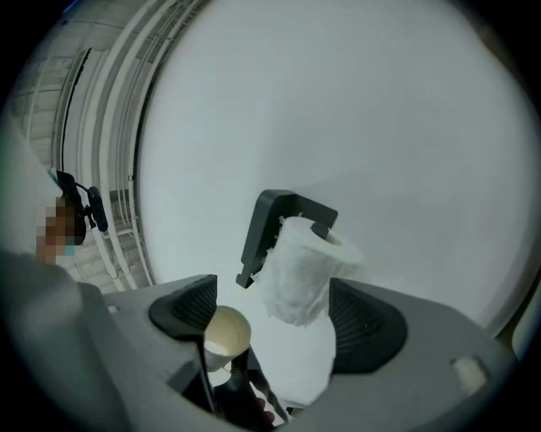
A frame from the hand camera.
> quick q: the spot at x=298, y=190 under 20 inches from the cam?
yes
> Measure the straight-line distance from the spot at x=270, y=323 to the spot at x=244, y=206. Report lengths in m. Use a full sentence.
Taking depth into account, the spot at x=270, y=323 and the spot at x=244, y=206 are 0.361 meters apart.
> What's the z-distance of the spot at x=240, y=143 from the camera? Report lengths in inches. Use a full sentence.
Along the camera's viewing axis, the spot at x=240, y=143 is 11.1 inches out.
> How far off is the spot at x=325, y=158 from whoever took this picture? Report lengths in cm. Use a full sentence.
In this image, the depth of the spot at x=325, y=158 is roughly 20.3 centimeters.
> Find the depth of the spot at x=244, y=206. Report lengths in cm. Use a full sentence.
Measured from the camera, the spot at x=244, y=206 is 30.7 centimeters away.
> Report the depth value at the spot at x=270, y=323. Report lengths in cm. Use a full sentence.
Looking through the camera, the spot at x=270, y=323 is about 32.3 centimeters away.
